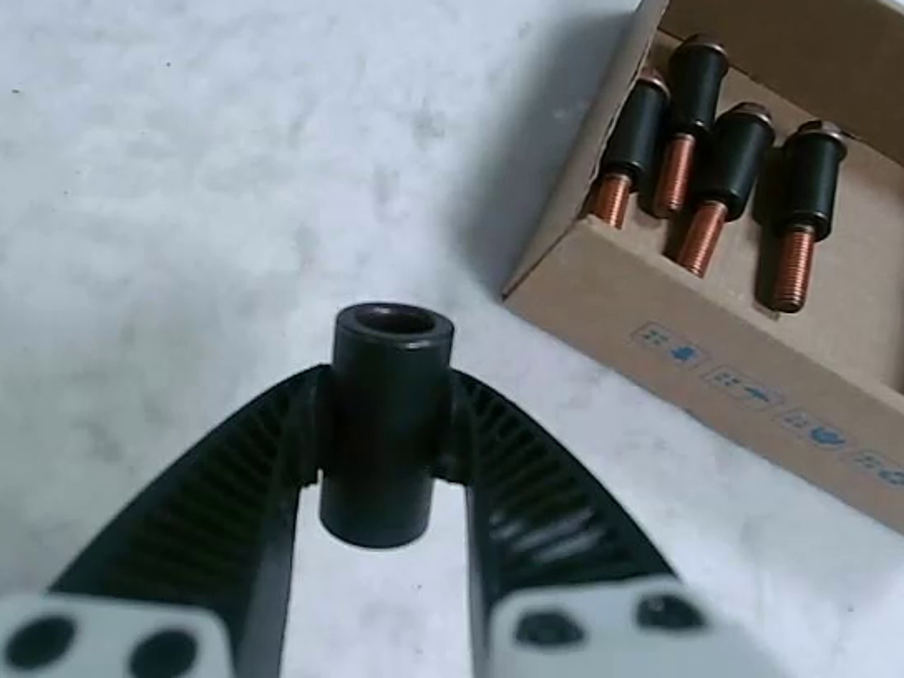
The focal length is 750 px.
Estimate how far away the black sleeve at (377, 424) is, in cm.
12.3
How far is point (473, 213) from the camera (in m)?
0.239
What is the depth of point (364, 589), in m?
0.186
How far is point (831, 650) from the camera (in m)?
0.197
